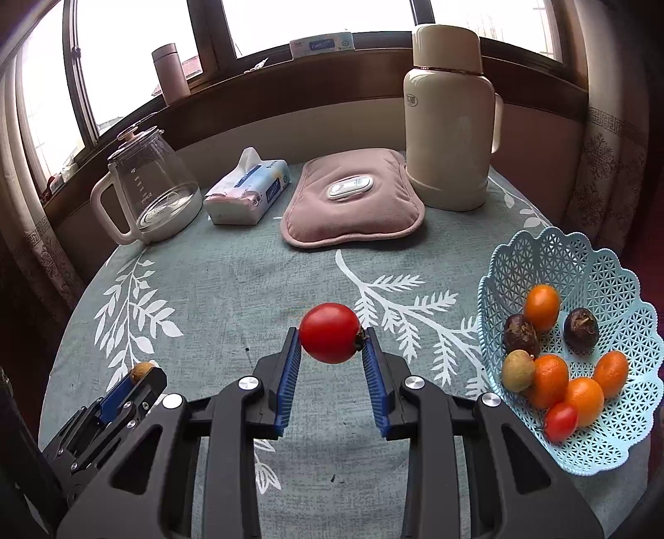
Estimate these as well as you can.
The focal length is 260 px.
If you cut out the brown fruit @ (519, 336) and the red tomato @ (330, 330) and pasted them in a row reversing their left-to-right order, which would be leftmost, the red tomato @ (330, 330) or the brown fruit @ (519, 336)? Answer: the brown fruit
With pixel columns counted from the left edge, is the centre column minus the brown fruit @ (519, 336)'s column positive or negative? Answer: negative
